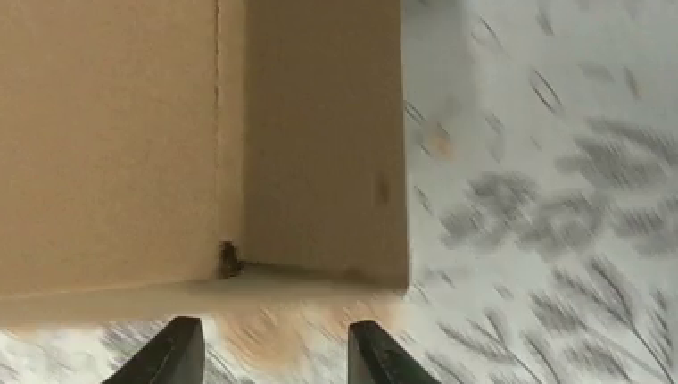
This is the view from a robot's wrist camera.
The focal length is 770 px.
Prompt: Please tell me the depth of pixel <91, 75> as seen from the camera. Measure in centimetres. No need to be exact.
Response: about 14 centimetres

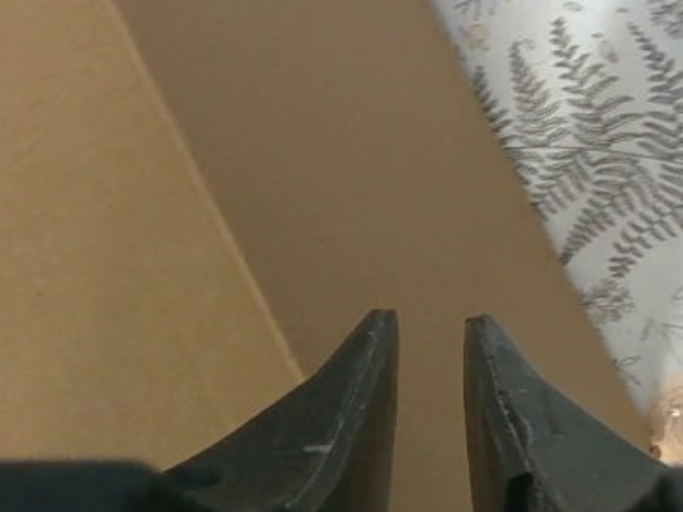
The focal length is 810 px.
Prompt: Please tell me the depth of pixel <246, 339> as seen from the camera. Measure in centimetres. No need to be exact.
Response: about 16 centimetres

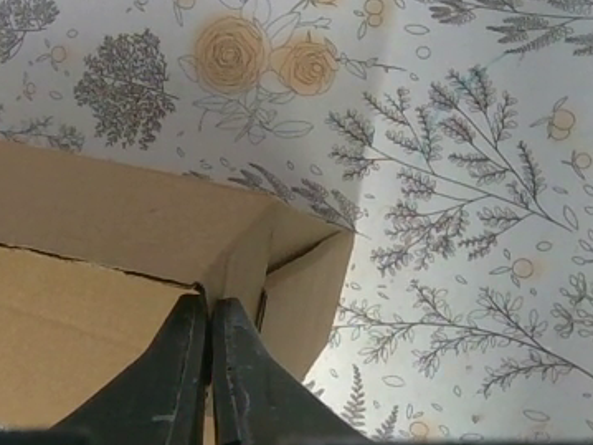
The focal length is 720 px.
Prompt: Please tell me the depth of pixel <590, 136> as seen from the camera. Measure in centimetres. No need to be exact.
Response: about 34 centimetres

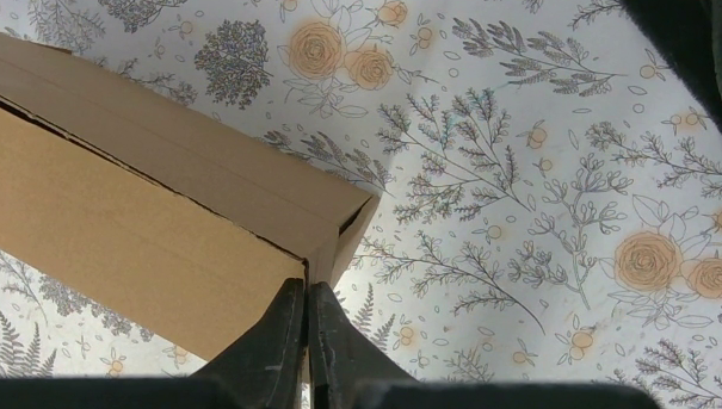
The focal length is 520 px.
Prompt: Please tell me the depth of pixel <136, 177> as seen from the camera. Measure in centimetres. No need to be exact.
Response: about 19 centimetres

